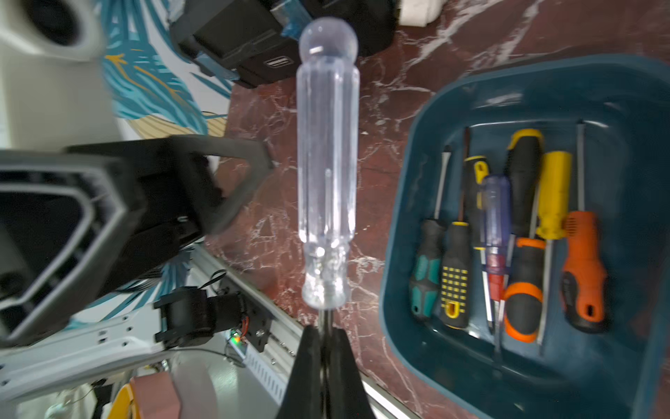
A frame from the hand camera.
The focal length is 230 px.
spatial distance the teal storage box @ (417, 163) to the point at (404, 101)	112 mm.
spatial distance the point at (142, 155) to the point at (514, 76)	267 mm.
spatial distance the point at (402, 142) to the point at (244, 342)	457 mm.
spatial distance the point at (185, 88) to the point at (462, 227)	712 mm.
